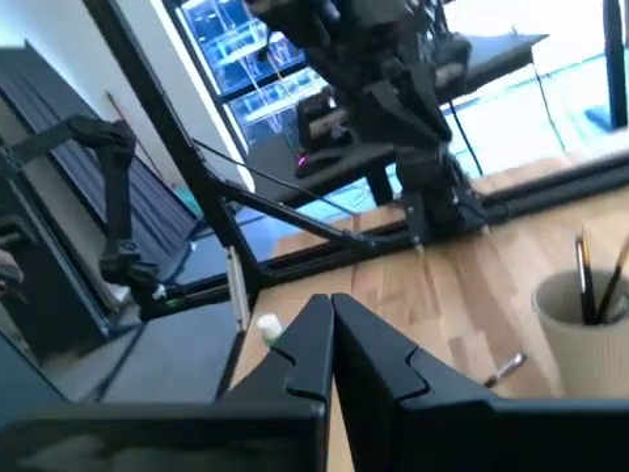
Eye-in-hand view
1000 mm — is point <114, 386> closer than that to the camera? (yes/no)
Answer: No
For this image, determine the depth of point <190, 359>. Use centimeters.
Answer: 212.8 cm
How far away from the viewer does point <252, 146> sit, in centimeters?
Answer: 151.0 cm
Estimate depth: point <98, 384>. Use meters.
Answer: 2.249 m
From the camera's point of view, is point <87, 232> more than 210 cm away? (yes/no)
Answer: Yes
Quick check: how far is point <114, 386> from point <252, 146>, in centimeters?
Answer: 154.9 cm
